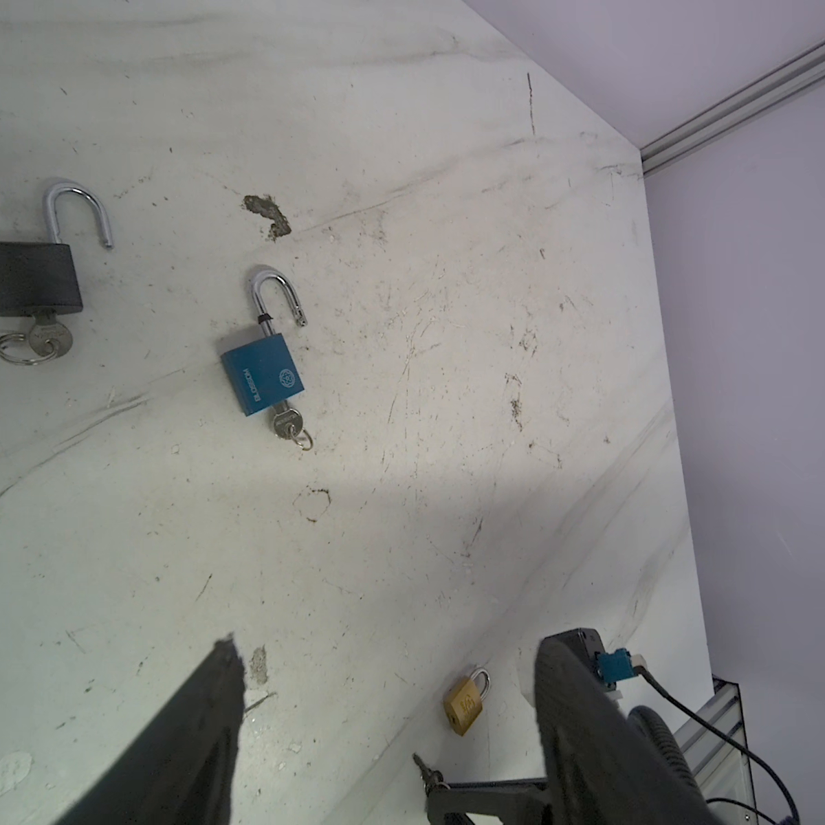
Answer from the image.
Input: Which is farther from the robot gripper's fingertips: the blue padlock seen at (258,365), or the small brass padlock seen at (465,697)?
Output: the small brass padlock
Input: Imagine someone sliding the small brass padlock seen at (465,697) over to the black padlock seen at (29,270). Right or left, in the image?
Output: left
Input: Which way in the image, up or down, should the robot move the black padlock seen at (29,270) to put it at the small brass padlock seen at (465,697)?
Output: down
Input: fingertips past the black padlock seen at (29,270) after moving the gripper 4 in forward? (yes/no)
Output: no
